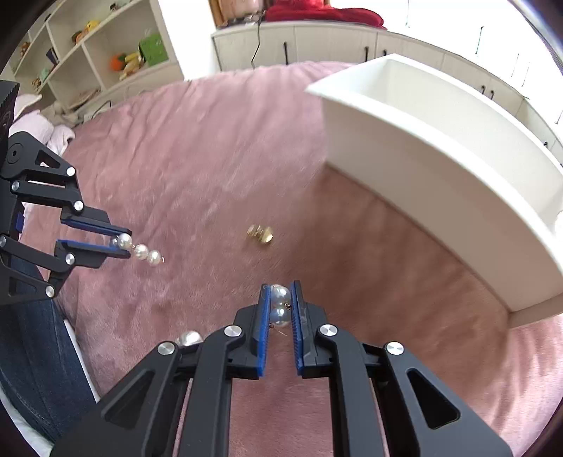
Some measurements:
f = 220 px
> Need to know the nearer one: pixel <254, 49> or pixel <179, 148>.
A. pixel <254, 49> B. pixel <179, 148>
B
> How far does pixel <434, 100> lie from the point of view of this shot?
A. 181 millimetres B. 116 millimetres
A
> Please report the distance between the lens and pixel <416, 167>.
A. 133 millimetres B. 286 millimetres
A
> What's the depth to pixel <461, 211>?
A. 120 millimetres B. 65 millimetres
A
> does pixel <267, 217> sit further than 100 millimetres away from the lens
A. Yes B. No
A
> What's the camera depth reading for pixel <184, 334>?
A. 26 millimetres B. 87 millimetres C. 48 millimetres D. 159 millimetres
D
> For the log: distance between pixel <179, 148> and pixel <184, 334>?
A. 119 millimetres B. 258 millimetres
B
> How far are pixel <461, 211> and pixel <254, 49> from each other?
A. 996 millimetres B. 1877 millimetres
A
